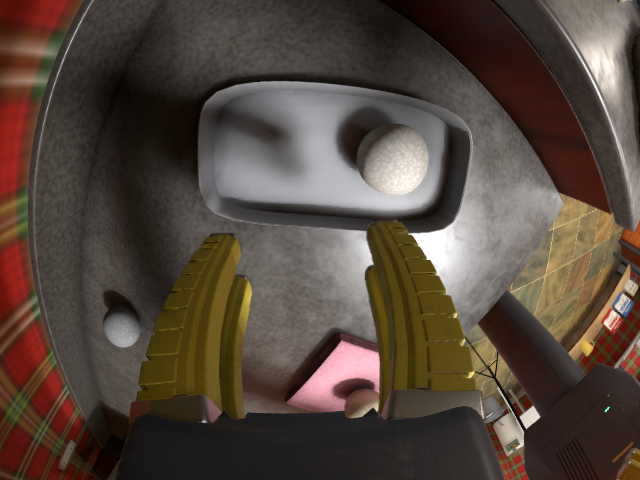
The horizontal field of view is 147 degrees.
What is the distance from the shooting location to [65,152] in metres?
0.160

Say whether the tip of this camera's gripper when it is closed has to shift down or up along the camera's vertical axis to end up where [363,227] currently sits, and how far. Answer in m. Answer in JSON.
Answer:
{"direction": "up", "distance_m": 0.025}

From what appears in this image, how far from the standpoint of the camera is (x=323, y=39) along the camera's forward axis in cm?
19.0

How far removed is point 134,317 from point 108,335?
0.053m

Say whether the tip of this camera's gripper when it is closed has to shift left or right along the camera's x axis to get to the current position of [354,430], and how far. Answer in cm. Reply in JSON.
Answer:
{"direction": "right", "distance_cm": 1.6}

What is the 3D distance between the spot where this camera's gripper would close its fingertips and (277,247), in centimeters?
13.5

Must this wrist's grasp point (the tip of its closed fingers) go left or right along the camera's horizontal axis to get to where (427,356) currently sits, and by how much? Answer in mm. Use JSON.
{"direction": "right", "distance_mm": 39}

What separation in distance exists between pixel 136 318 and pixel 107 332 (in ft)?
0.179

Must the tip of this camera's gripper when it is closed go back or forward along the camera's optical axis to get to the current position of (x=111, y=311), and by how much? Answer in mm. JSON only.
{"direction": "forward", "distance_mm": 121}

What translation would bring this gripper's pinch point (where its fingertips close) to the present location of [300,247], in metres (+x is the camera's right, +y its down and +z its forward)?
(-0.013, -0.005, 0.130)

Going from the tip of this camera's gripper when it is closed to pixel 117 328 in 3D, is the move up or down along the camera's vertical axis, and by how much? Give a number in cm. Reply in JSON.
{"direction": "down", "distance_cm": 11.3}

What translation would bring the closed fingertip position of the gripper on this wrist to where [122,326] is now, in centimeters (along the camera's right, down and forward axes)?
(-27.3, 11.0, 11.8)

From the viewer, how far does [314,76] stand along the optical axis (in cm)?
20.6

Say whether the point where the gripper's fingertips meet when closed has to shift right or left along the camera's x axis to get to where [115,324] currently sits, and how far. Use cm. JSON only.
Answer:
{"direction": "left", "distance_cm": 28.3}

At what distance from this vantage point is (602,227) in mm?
1310

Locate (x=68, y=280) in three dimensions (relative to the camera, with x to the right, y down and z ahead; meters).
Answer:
(-0.397, 0.064, 0.248)

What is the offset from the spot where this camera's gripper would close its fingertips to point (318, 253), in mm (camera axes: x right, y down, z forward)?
(7, 2, 134)

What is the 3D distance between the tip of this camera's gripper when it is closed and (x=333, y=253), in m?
0.136

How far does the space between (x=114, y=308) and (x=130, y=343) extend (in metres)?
0.057

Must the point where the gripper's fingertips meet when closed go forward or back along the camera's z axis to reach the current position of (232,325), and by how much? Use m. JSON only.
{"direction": "back", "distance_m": 0.031}
